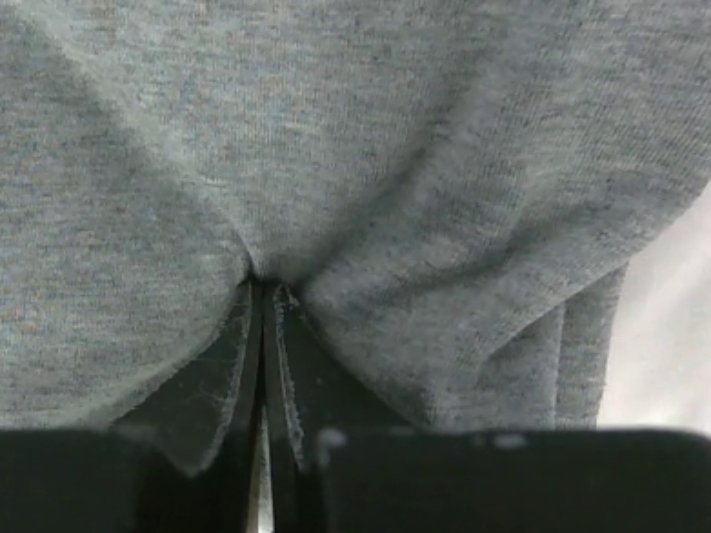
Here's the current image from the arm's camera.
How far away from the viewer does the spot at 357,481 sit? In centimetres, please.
About 3.4 cm from the camera.

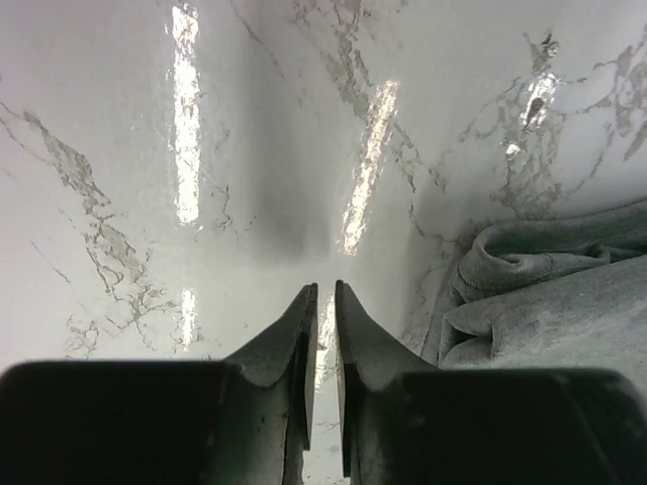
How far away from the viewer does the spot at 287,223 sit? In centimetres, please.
About 15.1 cm from the camera.

